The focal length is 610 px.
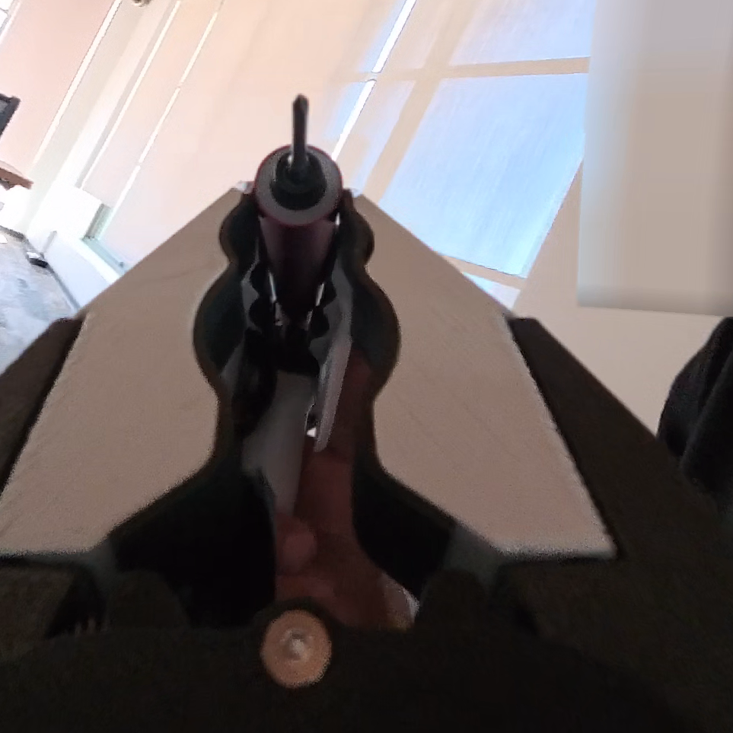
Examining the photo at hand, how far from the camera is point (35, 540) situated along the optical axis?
65mm

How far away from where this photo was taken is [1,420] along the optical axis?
0.247 ft

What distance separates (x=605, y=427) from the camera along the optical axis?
0.272 ft

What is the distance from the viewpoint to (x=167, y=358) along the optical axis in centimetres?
8.5

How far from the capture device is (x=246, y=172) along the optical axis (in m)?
3.061

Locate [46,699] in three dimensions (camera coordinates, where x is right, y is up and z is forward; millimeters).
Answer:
(-26, -25, 52)

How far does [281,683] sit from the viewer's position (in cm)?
5.6

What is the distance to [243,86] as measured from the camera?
3.407 m

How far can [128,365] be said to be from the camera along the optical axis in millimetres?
84

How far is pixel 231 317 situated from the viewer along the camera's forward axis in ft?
0.333

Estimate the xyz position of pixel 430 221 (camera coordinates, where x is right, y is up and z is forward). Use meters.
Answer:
(0.210, 0.504, 2.023)

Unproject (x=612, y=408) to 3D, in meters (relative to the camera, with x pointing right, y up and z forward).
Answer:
(0.031, -0.004, 0.085)
